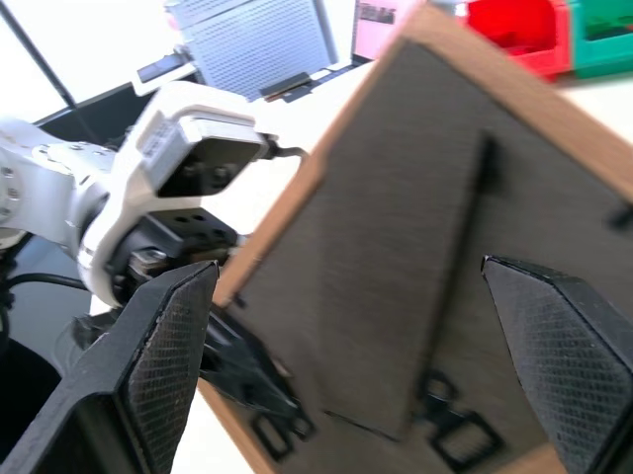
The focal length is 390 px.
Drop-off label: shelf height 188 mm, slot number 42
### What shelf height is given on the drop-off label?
The shelf height is 188 mm.

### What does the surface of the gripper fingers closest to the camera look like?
They have a dark, fine grid-like texture.

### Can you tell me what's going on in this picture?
A white robot arm with a black gripper is beside a tilted, wood-edged frame with a dark back panel, seen from between two dark gripper fingers, with colorful containers in the background.

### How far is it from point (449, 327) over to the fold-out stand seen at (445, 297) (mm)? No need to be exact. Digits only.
10

